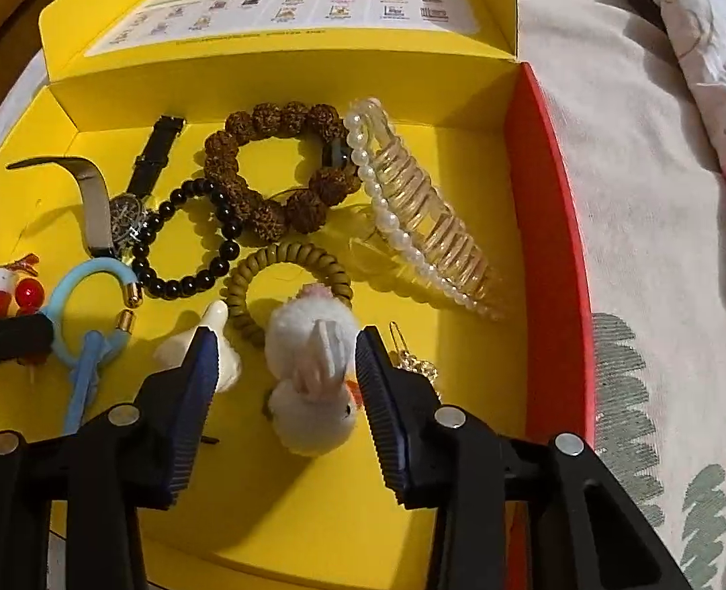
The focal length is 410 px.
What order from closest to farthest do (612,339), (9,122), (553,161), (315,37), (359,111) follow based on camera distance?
(359,111)
(553,161)
(612,339)
(315,37)
(9,122)

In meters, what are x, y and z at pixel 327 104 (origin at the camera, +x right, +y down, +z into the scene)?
(-0.018, -0.108, 0.220)

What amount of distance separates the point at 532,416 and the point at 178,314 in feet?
0.550

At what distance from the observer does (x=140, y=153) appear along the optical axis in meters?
0.239

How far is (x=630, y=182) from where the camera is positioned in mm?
218

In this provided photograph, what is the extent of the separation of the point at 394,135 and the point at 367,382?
0.091m

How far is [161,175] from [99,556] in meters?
0.237

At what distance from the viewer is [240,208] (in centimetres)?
19.1

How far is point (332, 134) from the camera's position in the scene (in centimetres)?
20.8

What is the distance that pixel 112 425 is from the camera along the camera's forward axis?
0.218ft

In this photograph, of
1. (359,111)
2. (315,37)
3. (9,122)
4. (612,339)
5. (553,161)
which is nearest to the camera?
(359,111)

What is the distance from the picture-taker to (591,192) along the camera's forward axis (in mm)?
216

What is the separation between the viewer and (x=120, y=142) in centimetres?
24.6

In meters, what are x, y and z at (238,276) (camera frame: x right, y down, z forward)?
(-0.057, -0.008, 0.186)

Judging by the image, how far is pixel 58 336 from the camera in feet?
0.577

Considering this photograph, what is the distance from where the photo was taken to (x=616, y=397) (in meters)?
0.170

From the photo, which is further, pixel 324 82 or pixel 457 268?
pixel 324 82

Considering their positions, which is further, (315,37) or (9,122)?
(9,122)

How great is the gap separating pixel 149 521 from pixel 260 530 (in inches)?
2.00

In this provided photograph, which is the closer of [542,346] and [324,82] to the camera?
[542,346]

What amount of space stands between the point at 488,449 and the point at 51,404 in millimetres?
209

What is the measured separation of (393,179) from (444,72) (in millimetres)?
101

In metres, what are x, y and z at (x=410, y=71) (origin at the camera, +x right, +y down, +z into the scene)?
(0.030, -0.120, 0.205)
